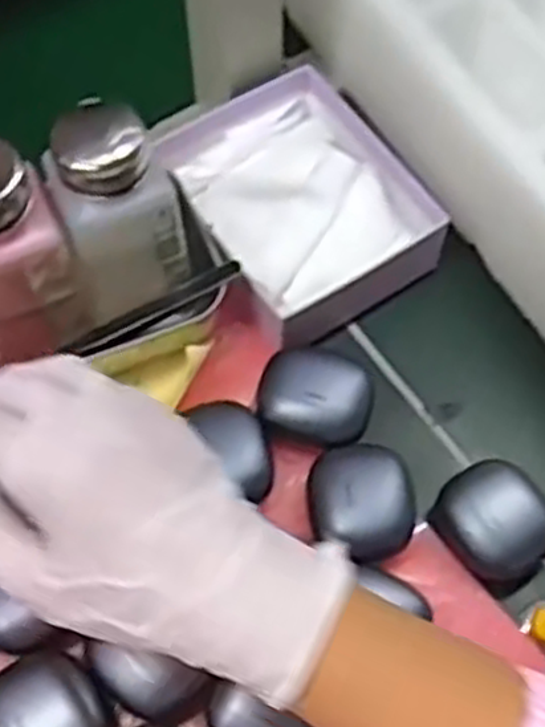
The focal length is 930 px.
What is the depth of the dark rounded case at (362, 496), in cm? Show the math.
Edge pixels: (362, 442), (362, 564)
Physical span ≈ 5.9 cm
Span in pixels = 564 - 442 = 122 px
Distance from the camera = focal length · physical span / span in pixels = 930 · 5.9 / 122 = 45.0 cm
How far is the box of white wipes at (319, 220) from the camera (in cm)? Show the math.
Edge pixels: (240, 94), (381, 303)
Physical span ≈ 14.1 cm
Span in pixels = √((381 - 240)² + (303 - 94)²) = 252 px
Distance from the camera = focal length · physical span / span in pixels = 930 · 14.1 / 252 = 52.0 cm
